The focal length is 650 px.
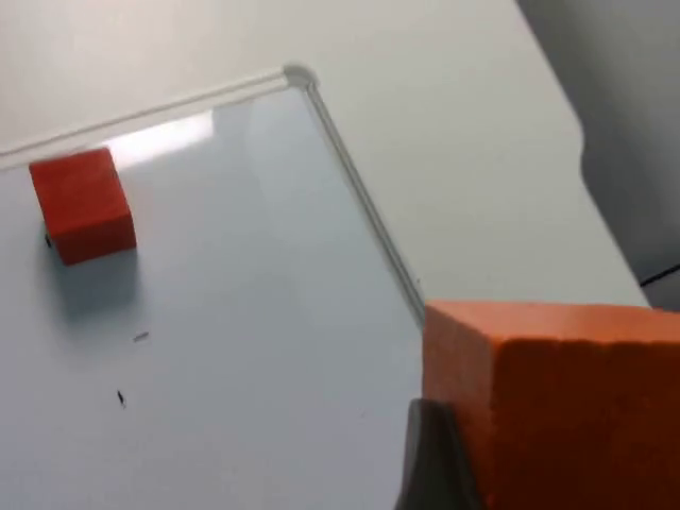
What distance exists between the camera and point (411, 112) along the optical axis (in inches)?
22.20

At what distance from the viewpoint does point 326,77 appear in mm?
551

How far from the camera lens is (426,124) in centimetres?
56.4

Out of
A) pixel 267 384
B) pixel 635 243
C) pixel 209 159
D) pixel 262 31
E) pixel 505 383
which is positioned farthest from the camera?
pixel 635 243

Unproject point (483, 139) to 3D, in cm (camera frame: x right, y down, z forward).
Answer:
(12.8, -11.9, 57.6)

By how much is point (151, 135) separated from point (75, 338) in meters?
0.161

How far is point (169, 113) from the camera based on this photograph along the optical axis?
0.498 metres

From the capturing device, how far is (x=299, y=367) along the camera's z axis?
0.460m

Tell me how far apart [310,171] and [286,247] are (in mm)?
69

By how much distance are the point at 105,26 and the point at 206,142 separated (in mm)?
124

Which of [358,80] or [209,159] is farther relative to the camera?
[358,80]

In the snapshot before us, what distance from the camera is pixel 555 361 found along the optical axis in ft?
0.295

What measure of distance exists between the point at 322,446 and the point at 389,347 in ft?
0.290

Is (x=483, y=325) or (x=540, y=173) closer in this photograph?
(x=483, y=325)

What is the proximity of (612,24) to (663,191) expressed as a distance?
158mm

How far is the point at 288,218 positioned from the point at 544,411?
1.363 ft

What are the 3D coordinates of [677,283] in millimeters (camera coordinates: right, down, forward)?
(313, 8, 606)

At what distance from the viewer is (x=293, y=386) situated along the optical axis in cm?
45.5

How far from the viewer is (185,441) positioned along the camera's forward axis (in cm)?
42.5

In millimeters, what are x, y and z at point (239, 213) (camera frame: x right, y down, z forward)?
(-75, -46, 486)

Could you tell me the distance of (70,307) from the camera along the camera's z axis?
0.433 metres

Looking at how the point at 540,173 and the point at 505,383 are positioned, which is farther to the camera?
the point at 540,173

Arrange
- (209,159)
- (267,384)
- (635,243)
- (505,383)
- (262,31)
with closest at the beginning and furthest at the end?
(505,383), (267,384), (209,159), (262,31), (635,243)
